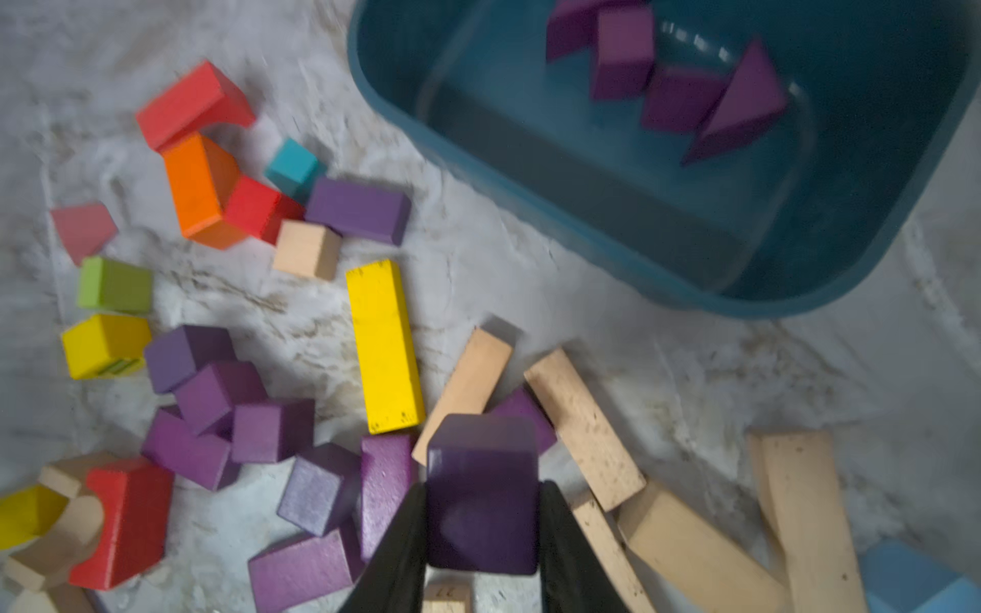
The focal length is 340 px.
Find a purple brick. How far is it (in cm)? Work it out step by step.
Location: (482, 481)
Edges: (426, 493), (537, 494)
Apparent size = √((537 − 426)² + (494 − 493)²) = 111 px
Actual size ≈ 2.9 cm
Depth = focal length × actual size / apparent size = 340 × 2.9 / 111 = 8.9 cm
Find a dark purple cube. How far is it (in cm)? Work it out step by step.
Location: (189, 348)
Edges: (174, 329), (196, 372)
Apparent size = √((196 − 174)² + (372 − 329)²) = 48 px
Actual size ≈ 2.8 cm
Depth = focal length × actual size / apparent size = 340 × 2.8 / 48 = 19.8 cm
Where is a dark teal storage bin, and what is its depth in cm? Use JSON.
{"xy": [754, 233], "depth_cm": 18.8}
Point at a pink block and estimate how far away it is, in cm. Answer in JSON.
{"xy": [87, 228], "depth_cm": 24.2}
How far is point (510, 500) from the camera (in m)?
0.088
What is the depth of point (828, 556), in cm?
15.3
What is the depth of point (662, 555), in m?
0.151
